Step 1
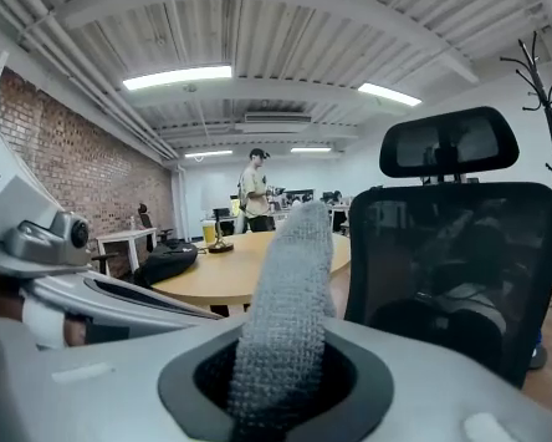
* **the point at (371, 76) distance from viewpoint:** 2.38 m
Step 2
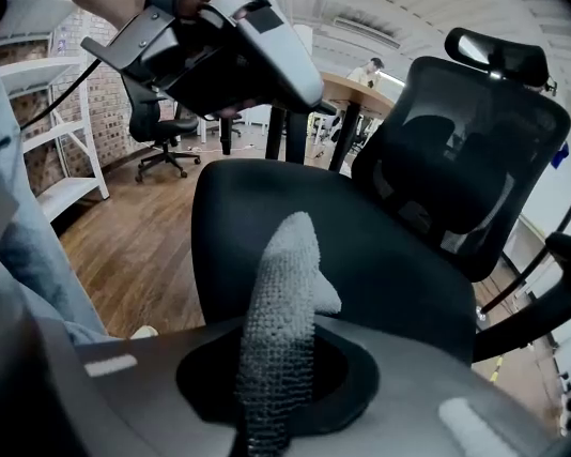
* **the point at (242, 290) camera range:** 0.14 m
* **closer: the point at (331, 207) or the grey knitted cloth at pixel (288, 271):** The grey knitted cloth at pixel (288, 271)
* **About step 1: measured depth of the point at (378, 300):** 0.38 m
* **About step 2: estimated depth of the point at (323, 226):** 0.23 m
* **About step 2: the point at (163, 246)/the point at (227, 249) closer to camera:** The point at (227, 249)
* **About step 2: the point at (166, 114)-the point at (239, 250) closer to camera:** The point at (239, 250)
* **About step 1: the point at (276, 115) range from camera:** 3.35 m
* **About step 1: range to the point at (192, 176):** 4.69 m
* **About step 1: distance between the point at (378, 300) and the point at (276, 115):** 3.72 m
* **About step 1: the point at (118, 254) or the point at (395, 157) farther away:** The point at (118, 254)
